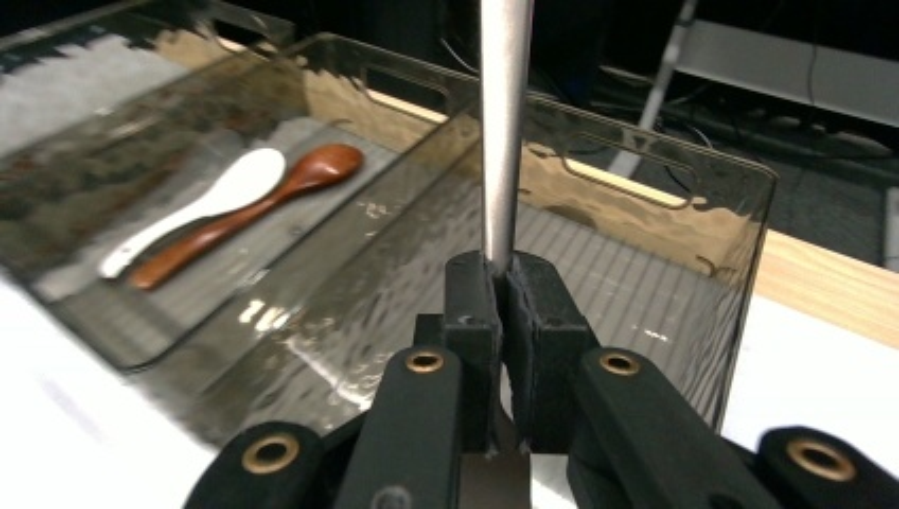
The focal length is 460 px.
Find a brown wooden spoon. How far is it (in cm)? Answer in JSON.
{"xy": [325, 166], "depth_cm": 34.4}
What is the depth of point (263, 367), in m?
0.21
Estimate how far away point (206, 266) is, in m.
0.29
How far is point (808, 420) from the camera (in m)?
0.23
